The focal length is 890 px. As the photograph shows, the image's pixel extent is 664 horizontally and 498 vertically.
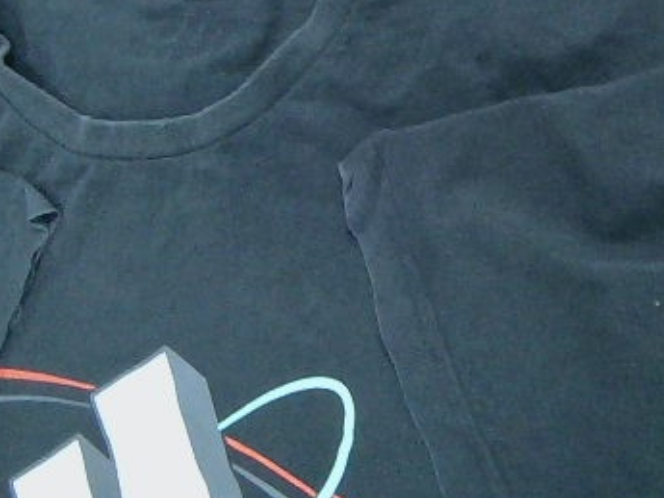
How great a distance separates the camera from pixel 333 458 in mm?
319

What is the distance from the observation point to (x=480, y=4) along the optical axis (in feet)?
1.051

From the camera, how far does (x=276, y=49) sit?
35.2 centimetres

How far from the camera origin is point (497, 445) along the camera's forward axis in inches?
11.29

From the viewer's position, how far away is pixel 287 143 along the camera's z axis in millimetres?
343

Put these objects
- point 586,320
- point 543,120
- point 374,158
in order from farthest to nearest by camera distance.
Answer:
1. point 374,158
2. point 543,120
3. point 586,320

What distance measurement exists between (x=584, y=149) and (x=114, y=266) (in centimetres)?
19.1

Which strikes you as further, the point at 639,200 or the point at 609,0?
the point at 609,0

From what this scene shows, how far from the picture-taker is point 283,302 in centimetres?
33.5

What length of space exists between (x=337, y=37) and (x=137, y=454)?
17.7 centimetres

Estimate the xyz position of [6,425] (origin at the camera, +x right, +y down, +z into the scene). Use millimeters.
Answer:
(-132, 72, 375)

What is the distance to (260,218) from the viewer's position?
0.343 m

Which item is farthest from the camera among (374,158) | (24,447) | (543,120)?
(24,447)

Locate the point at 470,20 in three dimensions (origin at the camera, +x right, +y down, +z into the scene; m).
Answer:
(0.051, -0.084, 0.321)

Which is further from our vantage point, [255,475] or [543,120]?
[255,475]

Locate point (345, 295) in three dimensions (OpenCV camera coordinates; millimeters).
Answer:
(5, 17, 326)

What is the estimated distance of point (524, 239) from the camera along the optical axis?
286 millimetres

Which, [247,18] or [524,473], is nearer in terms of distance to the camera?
[524,473]

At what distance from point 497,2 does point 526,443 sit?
0.508ft

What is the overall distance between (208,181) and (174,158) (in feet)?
0.062

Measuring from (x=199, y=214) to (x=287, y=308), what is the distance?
0.178 feet

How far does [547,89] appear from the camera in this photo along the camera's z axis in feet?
1.004

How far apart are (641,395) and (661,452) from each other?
0.017 metres
